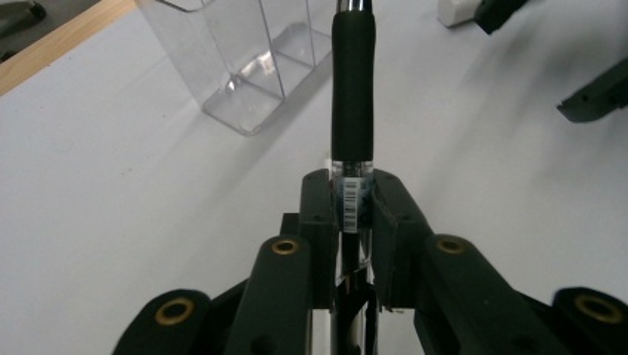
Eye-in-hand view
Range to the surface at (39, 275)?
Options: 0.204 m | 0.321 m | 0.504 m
0.204 m
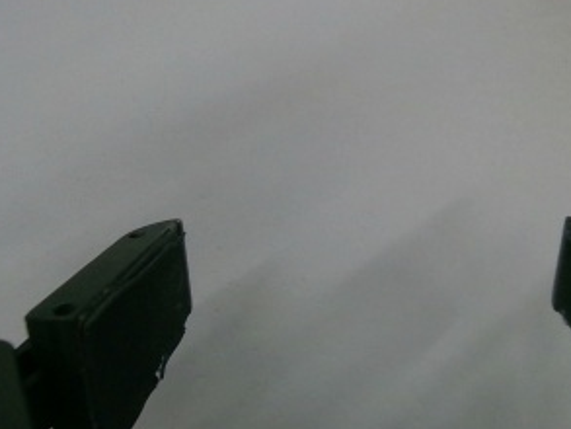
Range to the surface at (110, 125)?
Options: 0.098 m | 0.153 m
0.153 m
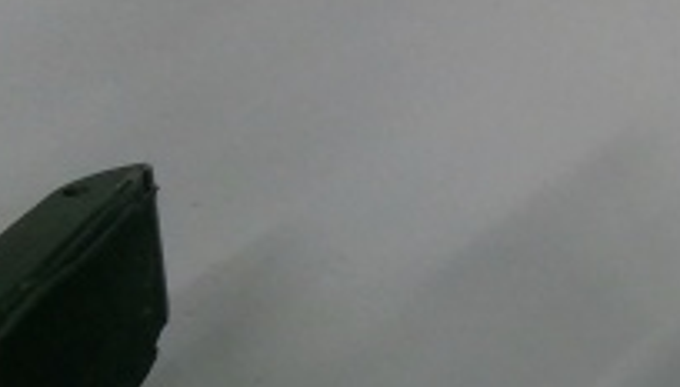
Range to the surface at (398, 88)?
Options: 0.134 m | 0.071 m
0.134 m
